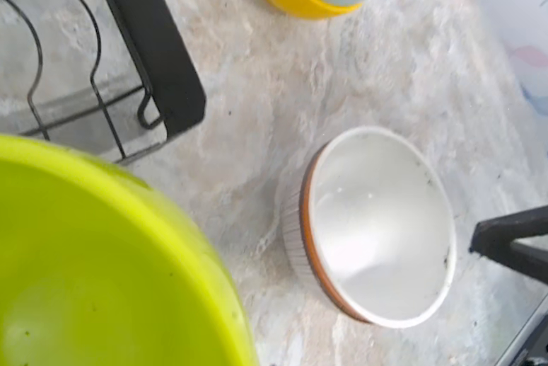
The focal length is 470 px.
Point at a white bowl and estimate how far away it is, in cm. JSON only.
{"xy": [367, 217], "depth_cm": 34.2}
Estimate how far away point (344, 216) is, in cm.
33.9
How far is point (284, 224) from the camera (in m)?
0.307
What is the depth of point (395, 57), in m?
0.473
